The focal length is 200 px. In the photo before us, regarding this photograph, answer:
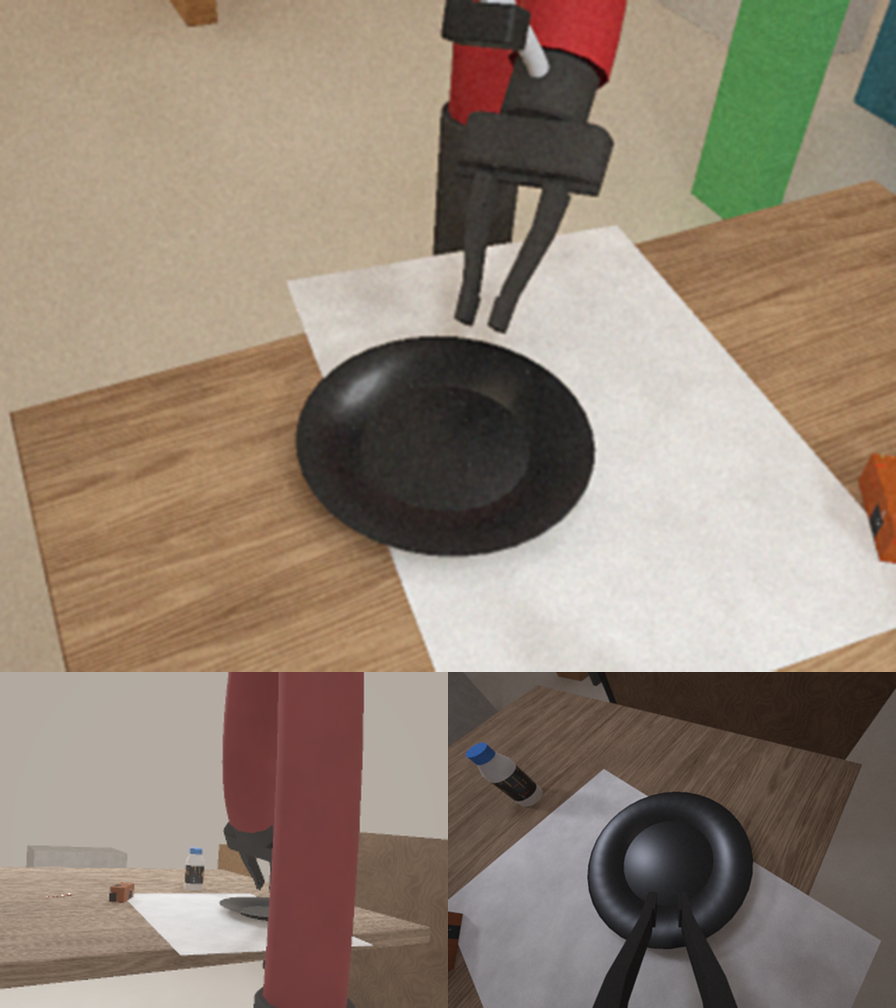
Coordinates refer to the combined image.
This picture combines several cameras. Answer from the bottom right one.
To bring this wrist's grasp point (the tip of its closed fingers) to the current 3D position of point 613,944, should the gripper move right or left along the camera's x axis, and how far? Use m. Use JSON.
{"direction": "left", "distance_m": 0.060}

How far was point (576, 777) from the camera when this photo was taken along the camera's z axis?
0.366 metres

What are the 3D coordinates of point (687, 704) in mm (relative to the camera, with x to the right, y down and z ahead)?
(51, -437, 654)

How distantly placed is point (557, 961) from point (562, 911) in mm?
53

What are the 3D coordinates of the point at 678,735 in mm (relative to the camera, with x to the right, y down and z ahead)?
(12, -193, 375)

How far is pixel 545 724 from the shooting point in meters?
0.475

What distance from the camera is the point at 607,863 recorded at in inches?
10.14

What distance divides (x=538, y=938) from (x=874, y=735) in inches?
74.90

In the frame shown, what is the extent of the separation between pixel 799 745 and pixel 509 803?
2.282ft

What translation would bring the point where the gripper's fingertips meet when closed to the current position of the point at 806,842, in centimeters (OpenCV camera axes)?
(16.2, -4.9, 6.4)

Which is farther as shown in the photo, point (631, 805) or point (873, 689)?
point (873, 689)

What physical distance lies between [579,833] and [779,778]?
0.303 meters

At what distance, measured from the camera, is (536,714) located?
507 millimetres

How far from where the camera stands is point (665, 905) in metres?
0.228

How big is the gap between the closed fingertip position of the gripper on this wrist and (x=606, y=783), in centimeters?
24.9

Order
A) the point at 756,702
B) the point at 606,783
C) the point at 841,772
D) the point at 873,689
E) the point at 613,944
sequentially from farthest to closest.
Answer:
1. the point at 756,702
2. the point at 873,689
3. the point at 606,783
4. the point at 841,772
5. the point at 613,944

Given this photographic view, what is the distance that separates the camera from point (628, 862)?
26.1 cm

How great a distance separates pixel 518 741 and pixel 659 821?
42.3cm

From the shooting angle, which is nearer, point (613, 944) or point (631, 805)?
point (613, 944)

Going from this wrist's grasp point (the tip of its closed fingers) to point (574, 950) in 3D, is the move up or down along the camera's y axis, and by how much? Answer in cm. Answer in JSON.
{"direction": "down", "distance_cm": 7.0}

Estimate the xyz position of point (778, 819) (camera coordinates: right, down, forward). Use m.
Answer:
(0.136, -0.026, 0.260)

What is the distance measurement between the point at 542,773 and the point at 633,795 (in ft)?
0.676

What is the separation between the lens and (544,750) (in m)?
0.424

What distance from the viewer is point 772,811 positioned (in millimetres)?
267

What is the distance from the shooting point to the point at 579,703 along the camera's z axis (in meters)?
0.496

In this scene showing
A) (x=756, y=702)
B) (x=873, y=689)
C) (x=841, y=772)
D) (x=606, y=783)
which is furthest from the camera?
(x=756, y=702)
